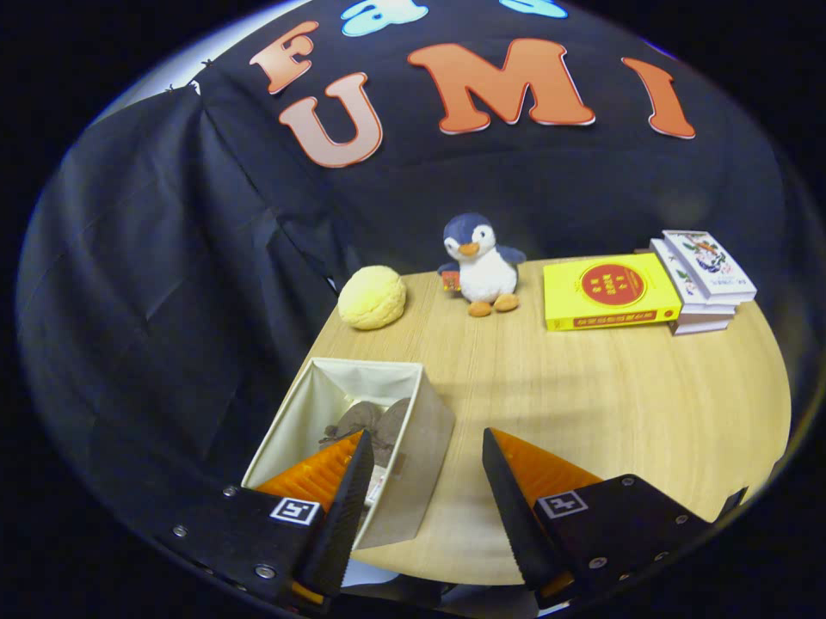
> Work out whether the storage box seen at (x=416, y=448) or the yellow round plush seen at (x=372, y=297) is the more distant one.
The yellow round plush.
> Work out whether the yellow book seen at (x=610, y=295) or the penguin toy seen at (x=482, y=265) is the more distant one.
The penguin toy.
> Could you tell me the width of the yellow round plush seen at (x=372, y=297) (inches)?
5.9 inches.
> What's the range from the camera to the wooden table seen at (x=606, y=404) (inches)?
13.8 inches.
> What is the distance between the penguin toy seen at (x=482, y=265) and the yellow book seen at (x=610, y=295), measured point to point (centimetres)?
25.5 centimetres.
